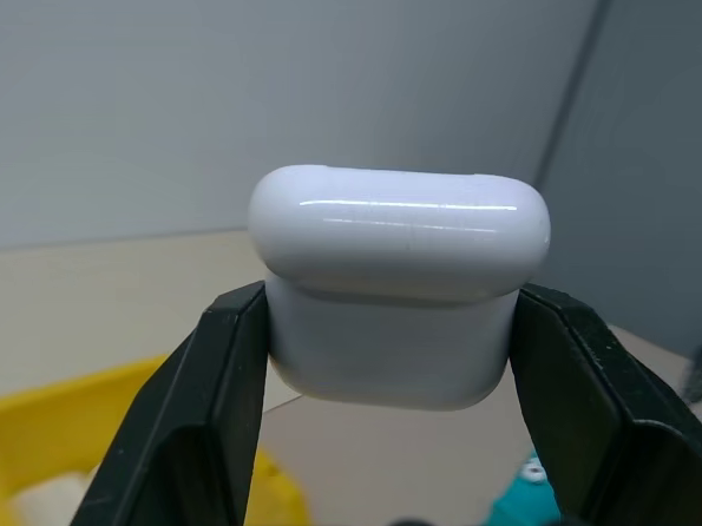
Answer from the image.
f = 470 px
Could you estimate how far point (292,274) is from the camera?
8.0 centimeters
What's the depth to point (576,314)?
7.7 centimeters
What's the depth of point (493,295) in this frame?
8.0 centimeters
distance camera the white case at pixel (400,288)
7.9 centimeters
Tell me the distance from the viewpoint to point (640,402).
6.1 centimeters
